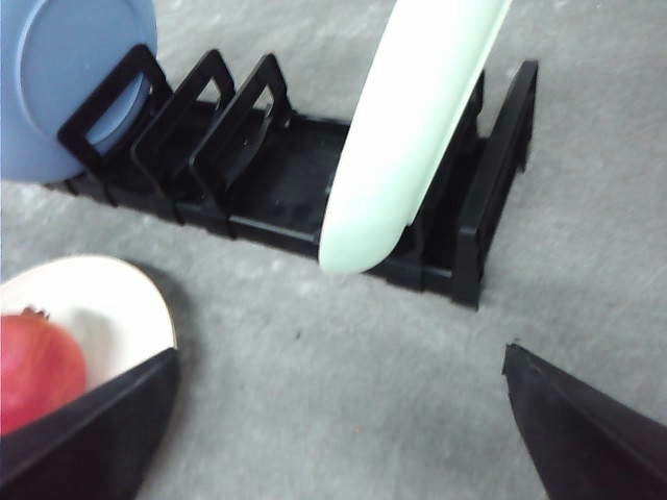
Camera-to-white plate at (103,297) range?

approx. 34 cm

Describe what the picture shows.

A black rack on a grey surface holds a blue dish and a pale green dish, with a round red fruit on a white plate nearby and dark gripper fingers at the lower edges.

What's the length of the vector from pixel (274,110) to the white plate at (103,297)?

approx. 18 cm

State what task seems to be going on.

The gripper seems to be placing dishes in a rack or taking them out.

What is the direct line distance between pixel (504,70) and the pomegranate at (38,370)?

approx. 37 cm

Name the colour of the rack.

Black

